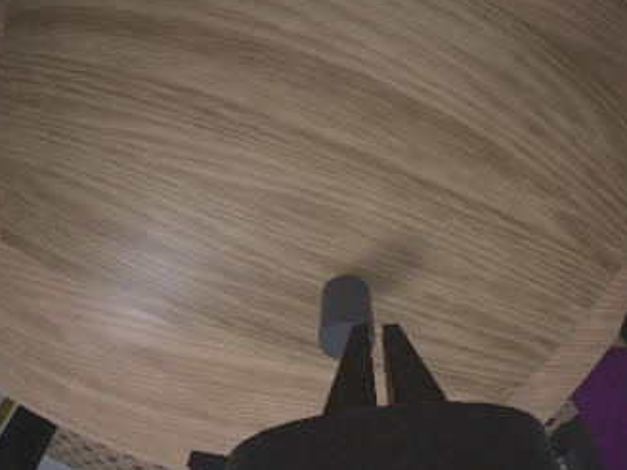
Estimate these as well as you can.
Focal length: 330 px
[request] What's the depth to the cylinder seen at (343, 314)? Reply in plain English.
[reply] The distance from the camera to the cylinder seen at (343, 314) is 20.4cm.
[request] From the camera's point of view, is the spot at pixel (75, 404) or the spot at pixel (260, 149) farther away? Reply in plain English.
[reply] Between the spot at pixel (260, 149) and the spot at pixel (75, 404), the one lying at greater depth is the spot at pixel (75, 404).
[request] Of the spot at pixel (524, 209) and the spot at pixel (293, 41), which one is farther from the camera? Reply in plain English.
[reply] Of the pair the spot at pixel (293, 41) and the spot at pixel (524, 209), the one farther out is the spot at pixel (524, 209).
